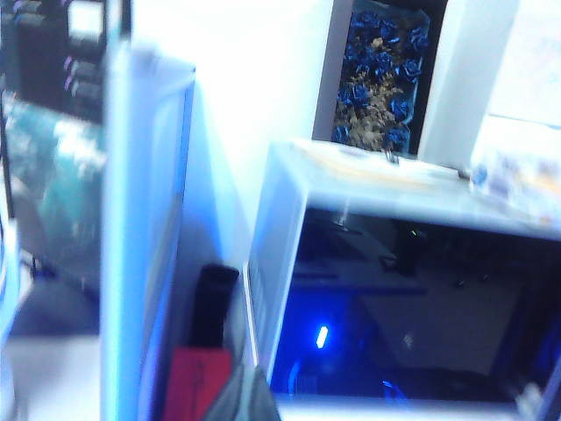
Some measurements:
what depth is the point at x=316, y=269 at
a. 406 mm b. 593 mm
Answer: a
Which of these two is further from the camera: the point at x=357, y=314, the point at x=131, y=275?
a. the point at x=131, y=275 b. the point at x=357, y=314
Answer: b
how about the point at x=500, y=27, is it farther than 390 mm from the camera
a. No b. Yes
Answer: b
How long would a straight line from the point at x=486, y=246 to the point at x=316, y=269 be?
a. 303 mm b. 192 mm c. 479 mm d. 756 mm
Answer: b
